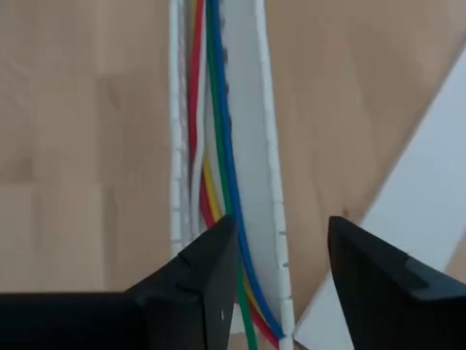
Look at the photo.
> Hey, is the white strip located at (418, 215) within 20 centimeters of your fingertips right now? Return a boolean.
True
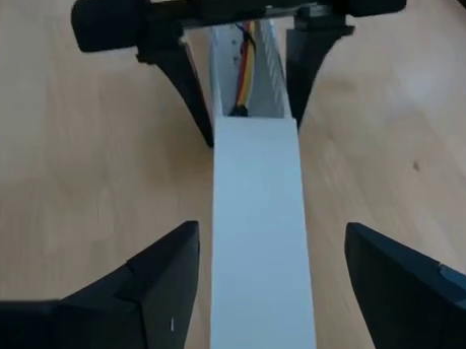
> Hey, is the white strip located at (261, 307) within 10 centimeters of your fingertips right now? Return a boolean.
True
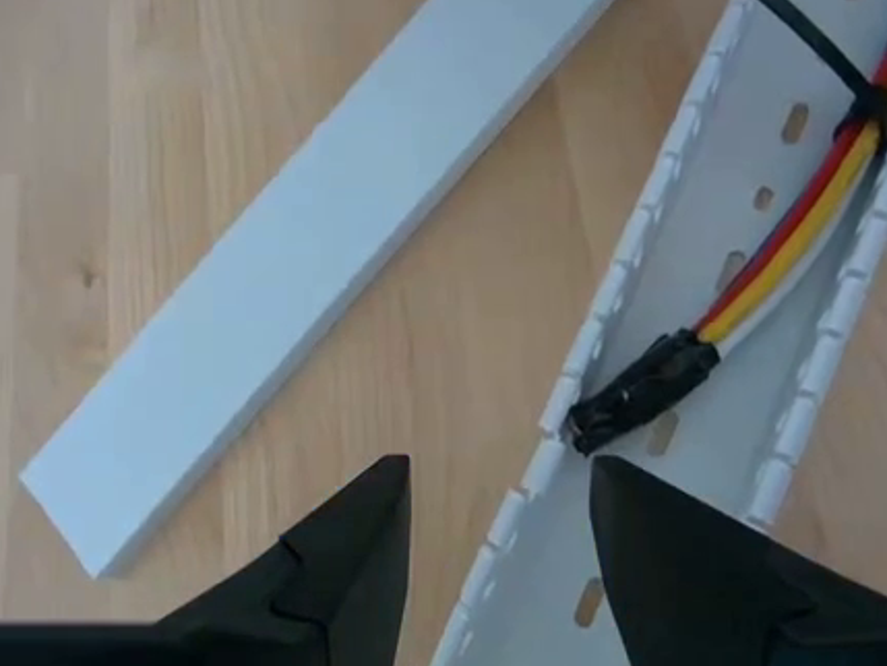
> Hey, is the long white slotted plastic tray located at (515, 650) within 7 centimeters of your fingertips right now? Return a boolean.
False
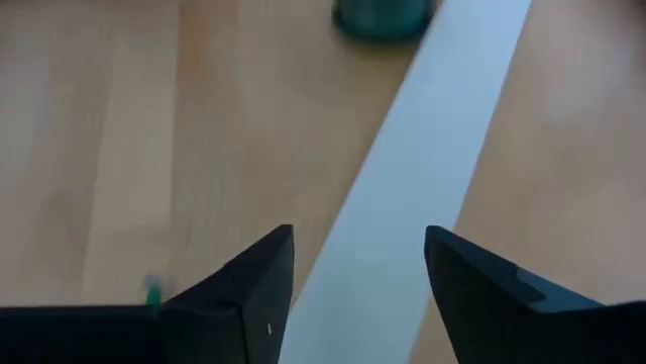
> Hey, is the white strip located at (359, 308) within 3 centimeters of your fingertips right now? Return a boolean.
False
